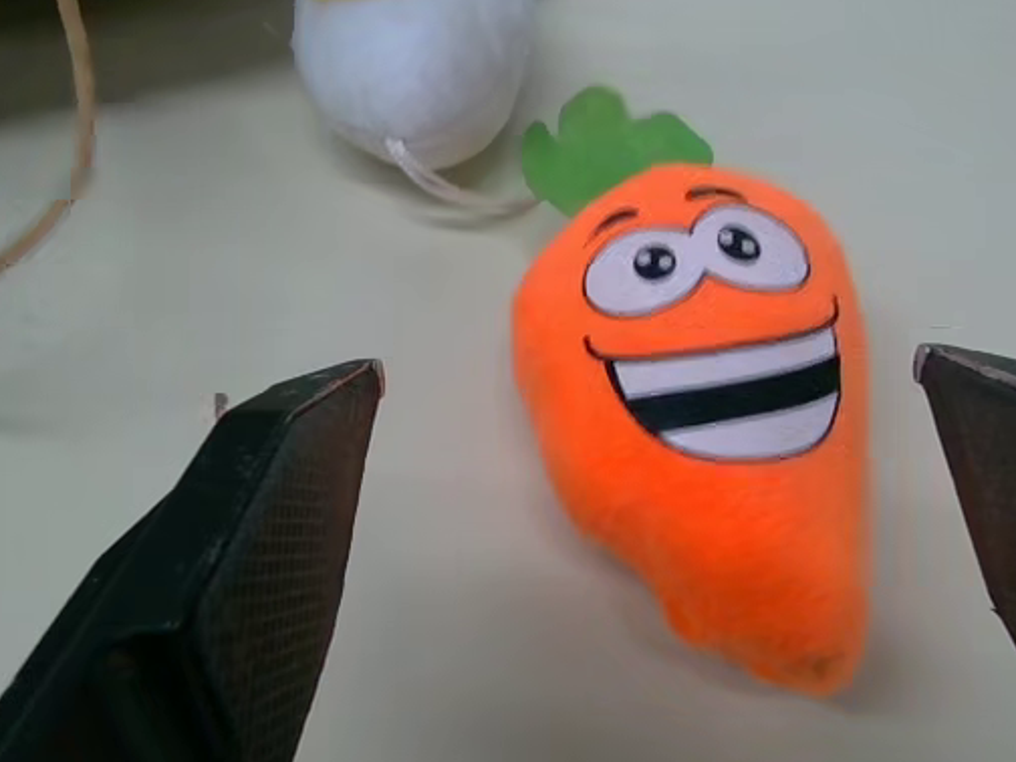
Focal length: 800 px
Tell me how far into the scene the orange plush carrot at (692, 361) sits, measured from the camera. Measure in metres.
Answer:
Approximately 0.139 metres.
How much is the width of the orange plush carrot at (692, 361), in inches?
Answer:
Approximately 2.5 inches.
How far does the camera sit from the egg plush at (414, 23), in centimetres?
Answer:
Approximately 18.9 centimetres.
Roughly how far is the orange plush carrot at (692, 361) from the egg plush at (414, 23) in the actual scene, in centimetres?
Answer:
Approximately 10.8 centimetres.
